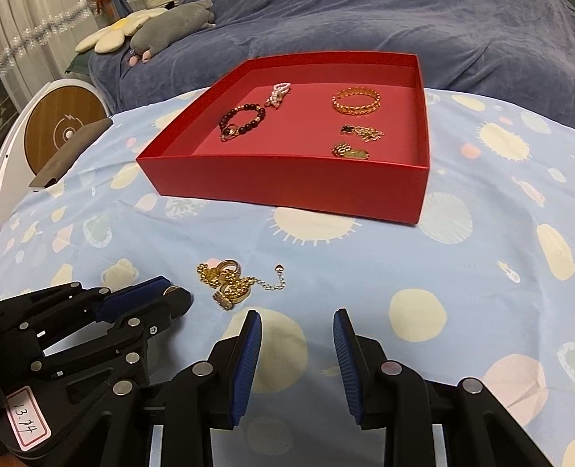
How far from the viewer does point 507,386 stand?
0.097 meters

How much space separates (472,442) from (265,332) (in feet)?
0.410

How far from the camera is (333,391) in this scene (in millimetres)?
123

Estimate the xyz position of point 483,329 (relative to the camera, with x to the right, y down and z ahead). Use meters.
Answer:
(0.113, 0.054, 0.122)

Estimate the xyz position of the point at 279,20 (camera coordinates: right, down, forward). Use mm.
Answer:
(-38, -824, 824)

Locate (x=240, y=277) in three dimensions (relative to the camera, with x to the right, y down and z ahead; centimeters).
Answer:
(-3.1, 2.9, 17.8)

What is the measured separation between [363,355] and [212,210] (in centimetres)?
17.6

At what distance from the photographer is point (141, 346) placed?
0.114 meters

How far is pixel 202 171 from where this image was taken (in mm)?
205

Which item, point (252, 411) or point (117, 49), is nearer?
point (252, 411)

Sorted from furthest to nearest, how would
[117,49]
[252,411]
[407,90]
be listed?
[117,49] → [407,90] → [252,411]

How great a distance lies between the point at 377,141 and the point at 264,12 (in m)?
1.119

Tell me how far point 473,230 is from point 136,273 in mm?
261

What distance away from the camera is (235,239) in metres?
0.199

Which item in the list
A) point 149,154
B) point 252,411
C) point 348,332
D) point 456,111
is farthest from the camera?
point 456,111

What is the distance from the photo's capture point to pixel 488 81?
20.22 inches

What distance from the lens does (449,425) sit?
57 mm

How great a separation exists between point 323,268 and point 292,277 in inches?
0.82

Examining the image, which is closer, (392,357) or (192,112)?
(392,357)

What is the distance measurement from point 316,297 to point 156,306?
0.313ft

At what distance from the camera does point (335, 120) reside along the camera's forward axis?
0.273 m

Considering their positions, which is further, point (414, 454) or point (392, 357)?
point (392, 357)

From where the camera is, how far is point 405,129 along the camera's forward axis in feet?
0.792
